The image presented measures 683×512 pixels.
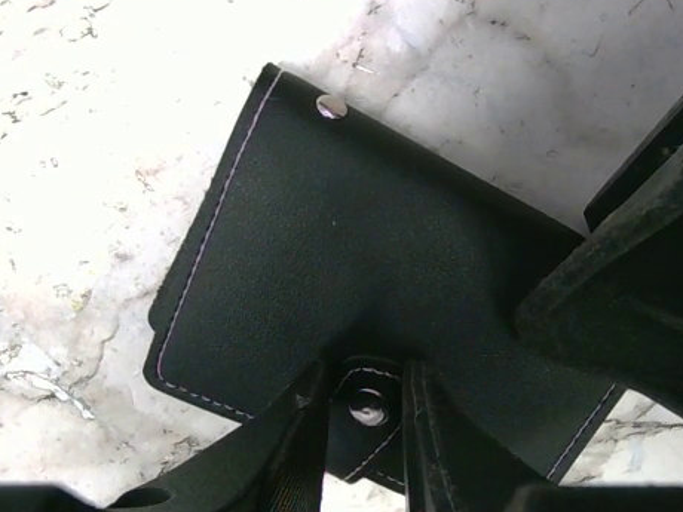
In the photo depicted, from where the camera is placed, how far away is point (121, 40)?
14.7 cm

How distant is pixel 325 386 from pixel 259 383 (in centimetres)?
2.8

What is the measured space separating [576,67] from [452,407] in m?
0.09

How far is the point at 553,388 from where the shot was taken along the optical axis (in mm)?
155

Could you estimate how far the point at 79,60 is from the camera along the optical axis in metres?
0.15

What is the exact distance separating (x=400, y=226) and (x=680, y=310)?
0.213ft

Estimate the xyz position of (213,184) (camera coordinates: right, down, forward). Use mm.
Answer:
(-27, -15, 143)

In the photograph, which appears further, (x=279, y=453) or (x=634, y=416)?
(x=634, y=416)

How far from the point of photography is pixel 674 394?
108 millimetres

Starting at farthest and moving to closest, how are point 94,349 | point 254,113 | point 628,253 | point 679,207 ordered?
point 94,349 → point 254,113 → point 628,253 → point 679,207

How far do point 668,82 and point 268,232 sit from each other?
0.10 m

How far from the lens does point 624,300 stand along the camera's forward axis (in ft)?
0.34

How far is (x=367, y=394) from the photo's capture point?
0.14 metres

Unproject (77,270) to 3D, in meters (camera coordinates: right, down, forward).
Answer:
(-0.064, 0.004, 0.163)

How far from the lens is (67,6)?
14.5 centimetres

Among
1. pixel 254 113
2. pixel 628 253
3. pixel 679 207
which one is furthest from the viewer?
pixel 254 113

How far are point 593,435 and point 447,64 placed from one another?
4.25 inches

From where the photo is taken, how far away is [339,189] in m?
0.14

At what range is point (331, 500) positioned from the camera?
7.17 inches

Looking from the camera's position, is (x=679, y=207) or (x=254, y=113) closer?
(x=679, y=207)

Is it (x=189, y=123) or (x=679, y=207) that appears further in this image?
(x=189, y=123)

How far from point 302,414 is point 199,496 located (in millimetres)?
35

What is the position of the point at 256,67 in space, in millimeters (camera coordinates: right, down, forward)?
(-19, -41, 147)
